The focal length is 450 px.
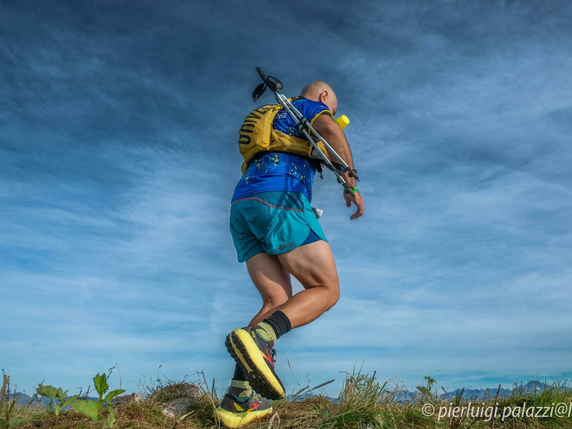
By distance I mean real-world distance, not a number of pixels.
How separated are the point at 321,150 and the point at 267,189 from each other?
1.86 ft

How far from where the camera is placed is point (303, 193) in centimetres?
388

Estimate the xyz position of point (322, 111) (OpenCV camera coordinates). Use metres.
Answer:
(0.31, -0.88, 3.82)

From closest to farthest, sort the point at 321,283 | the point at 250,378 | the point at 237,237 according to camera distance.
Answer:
the point at 250,378
the point at 321,283
the point at 237,237

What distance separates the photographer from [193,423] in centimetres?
318

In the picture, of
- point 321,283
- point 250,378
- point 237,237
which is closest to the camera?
point 250,378

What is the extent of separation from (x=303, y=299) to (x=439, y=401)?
147 cm

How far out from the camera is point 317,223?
12.2 ft

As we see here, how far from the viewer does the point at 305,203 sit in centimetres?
376

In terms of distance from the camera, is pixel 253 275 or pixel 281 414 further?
pixel 253 275

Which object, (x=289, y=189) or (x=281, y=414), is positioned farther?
(x=289, y=189)

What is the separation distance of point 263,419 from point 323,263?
3.97 ft

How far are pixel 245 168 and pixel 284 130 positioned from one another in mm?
559

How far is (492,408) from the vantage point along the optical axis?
3.81 m

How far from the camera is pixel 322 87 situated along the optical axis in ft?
14.7

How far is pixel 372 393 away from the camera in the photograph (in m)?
3.08

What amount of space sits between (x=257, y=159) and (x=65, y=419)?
2399 mm

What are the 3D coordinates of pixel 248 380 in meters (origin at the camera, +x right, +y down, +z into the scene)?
(-0.23, 1.03, 2.85)

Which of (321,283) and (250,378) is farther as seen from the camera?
(321,283)

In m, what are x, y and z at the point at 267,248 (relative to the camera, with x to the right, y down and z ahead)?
(-0.15, 0.27, 3.69)

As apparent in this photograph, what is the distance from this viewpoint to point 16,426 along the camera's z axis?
8.79 ft

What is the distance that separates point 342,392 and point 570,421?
2127mm

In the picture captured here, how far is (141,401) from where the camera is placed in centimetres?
387
